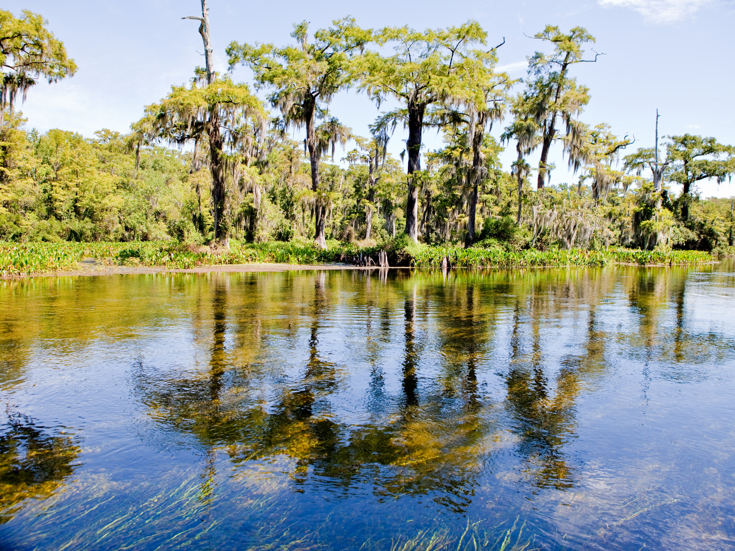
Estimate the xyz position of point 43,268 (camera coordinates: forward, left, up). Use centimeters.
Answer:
(2234, 1455, 34)

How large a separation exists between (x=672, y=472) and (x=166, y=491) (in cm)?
418

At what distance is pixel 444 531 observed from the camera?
11.0 feet

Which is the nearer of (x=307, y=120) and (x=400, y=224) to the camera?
(x=307, y=120)

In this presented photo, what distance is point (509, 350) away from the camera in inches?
327

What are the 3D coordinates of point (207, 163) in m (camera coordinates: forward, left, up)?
(30.85, 9.97, 7.02)

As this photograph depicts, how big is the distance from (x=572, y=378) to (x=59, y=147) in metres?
48.5

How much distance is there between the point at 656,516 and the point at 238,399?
14.1 ft

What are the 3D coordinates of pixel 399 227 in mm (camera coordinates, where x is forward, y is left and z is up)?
(61488, -3989, 6026)

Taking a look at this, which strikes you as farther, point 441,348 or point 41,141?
point 41,141

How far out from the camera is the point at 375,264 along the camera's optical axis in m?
30.1

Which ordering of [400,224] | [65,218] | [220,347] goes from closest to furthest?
[220,347] → [65,218] → [400,224]

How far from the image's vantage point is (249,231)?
3554cm

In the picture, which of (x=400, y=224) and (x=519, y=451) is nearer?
(x=519, y=451)

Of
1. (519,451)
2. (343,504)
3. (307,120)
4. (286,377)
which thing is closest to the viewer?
(343,504)

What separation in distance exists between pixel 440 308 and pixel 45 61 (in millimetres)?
23662

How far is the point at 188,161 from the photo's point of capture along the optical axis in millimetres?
54165

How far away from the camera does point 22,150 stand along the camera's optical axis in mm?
36606

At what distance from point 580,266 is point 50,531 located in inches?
1365

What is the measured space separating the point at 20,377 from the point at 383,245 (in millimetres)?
24227

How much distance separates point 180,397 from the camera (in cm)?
588

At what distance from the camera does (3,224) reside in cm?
3562

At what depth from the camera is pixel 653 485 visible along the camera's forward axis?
12.9 feet
